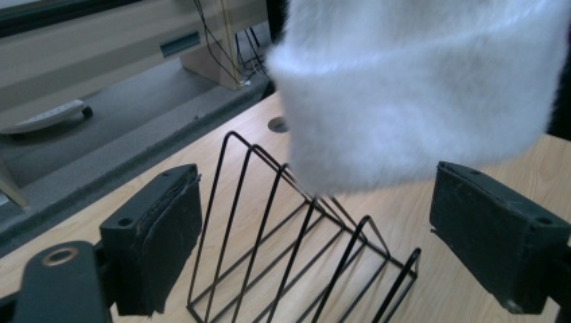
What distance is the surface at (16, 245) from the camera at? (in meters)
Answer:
Looks like 1.083 meters.
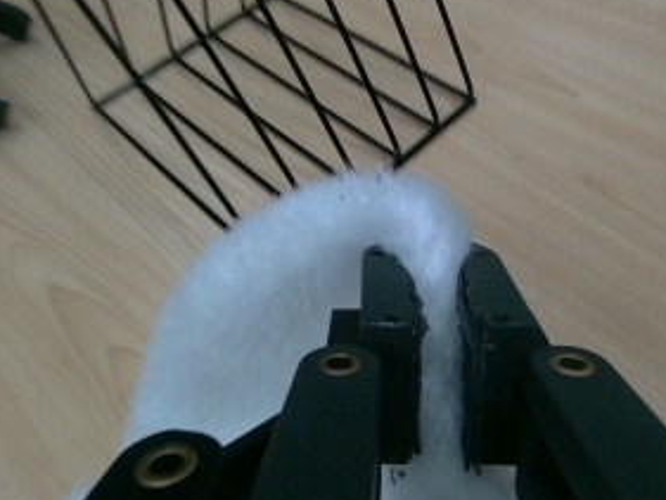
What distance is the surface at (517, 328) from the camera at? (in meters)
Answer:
Looks like 0.074 meters.
